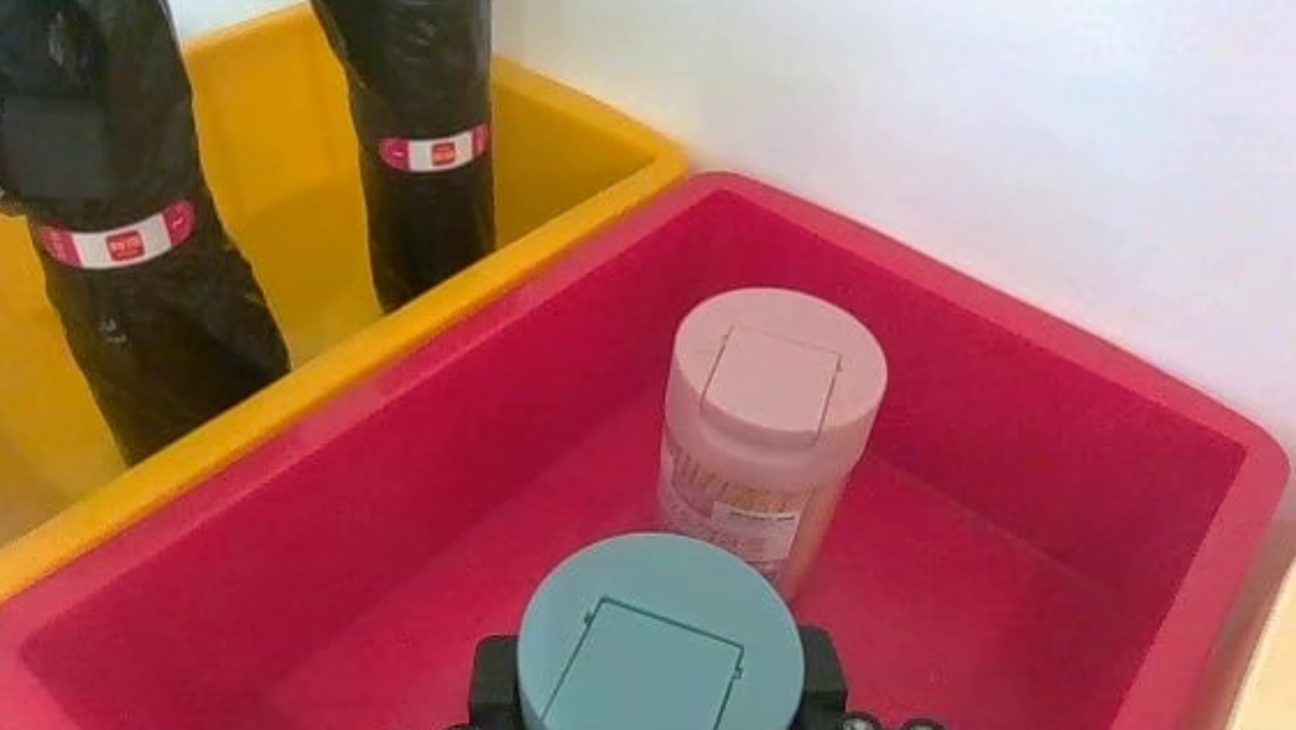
1. Tell me the width of the pink lid seen at [775, 405] in the real world. Reply in plain English.
4.6 cm, roughly.
2. Which of the pink lid seen at [775, 405] and the grey-blue lid seen at [659, 659] is at the front, depth-wise? Reply in plain English.
The grey-blue lid is in front.
